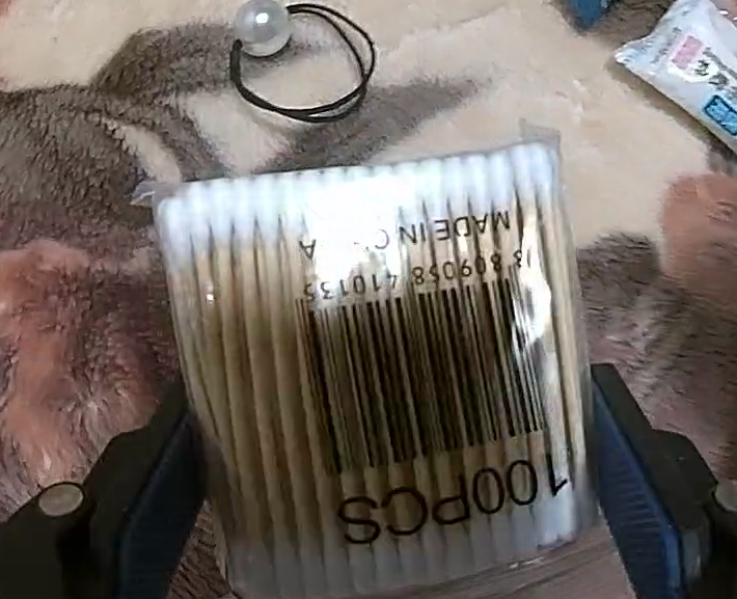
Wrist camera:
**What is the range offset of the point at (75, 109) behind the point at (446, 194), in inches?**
My estimate is 4.7 inches.

